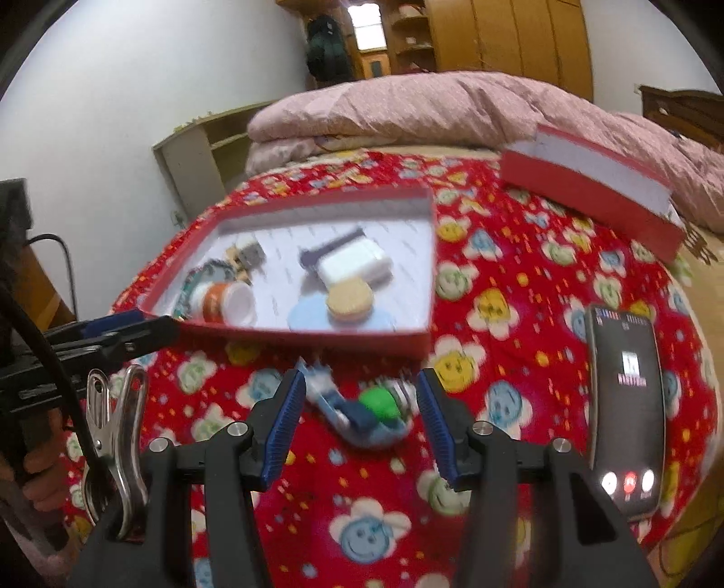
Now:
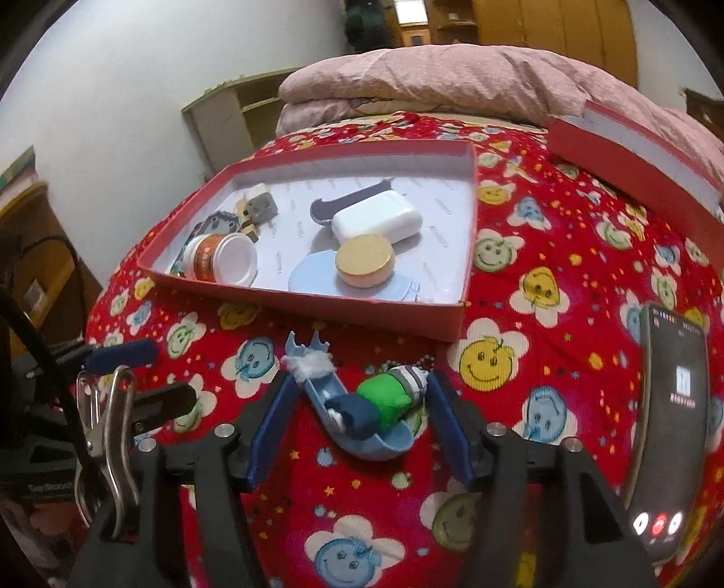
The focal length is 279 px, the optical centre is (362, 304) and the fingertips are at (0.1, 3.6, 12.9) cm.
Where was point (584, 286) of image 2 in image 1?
[531, 301]
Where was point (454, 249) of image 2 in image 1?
[419, 284]
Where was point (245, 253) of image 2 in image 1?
[246, 298]
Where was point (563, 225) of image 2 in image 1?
[512, 251]
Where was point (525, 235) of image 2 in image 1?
[478, 265]
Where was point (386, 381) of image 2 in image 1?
[379, 391]
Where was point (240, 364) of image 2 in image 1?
[253, 392]
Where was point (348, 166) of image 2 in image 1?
[323, 213]
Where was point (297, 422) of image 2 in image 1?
[310, 430]
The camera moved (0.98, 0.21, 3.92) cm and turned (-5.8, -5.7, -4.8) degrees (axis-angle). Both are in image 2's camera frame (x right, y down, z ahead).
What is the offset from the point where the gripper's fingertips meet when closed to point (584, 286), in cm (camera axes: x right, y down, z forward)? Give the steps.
In image 1: (531, 301)
Lens distortion: too large to triangulate
Estimated depth ≈ 12.8 cm
Right of the camera ≈ 13.3 cm
Down from the camera ≈ -1.1 cm
From the fingertips = (right, down, depth) - fingertips = (13.3, -1.1, 12.8) - (0.1, 3.6, 12.9) = (13.2, -4.7, -0.1) cm
Between the fingers? no
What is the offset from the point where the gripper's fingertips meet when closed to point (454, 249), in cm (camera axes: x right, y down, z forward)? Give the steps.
In image 1: (419, 284)
Lens distortion: too large to triangulate
Estimated depth ≈ 16.6 cm
Right of the camera ≈ 5.7 cm
Down from the camera ≈ -3.4 cm
From the fingertips = (right, down, depth) - fingertips = (5.7, -3.4, 16.6) - (0.1, 3.6, 12.9) = (5.6, -7.0, 3.7) cm
Between the fingers? no
